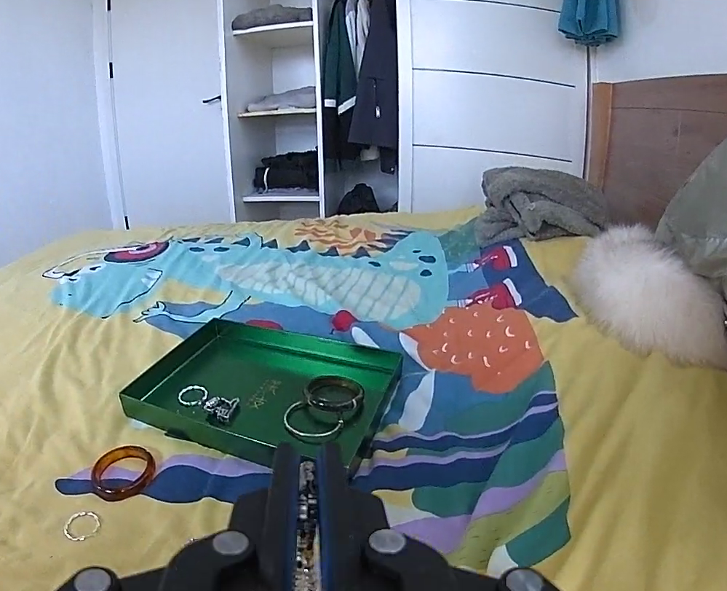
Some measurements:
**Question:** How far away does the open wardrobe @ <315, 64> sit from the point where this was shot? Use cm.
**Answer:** 162.2 centimeters

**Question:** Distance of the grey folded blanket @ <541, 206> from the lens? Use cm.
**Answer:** 86.6 centimeters

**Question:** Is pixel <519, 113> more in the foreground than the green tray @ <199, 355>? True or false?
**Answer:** false

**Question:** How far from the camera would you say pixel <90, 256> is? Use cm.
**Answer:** 112.3 centimeters

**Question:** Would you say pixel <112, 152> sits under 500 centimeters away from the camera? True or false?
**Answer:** true

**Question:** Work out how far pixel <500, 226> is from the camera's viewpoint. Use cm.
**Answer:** 94.7 centimeters

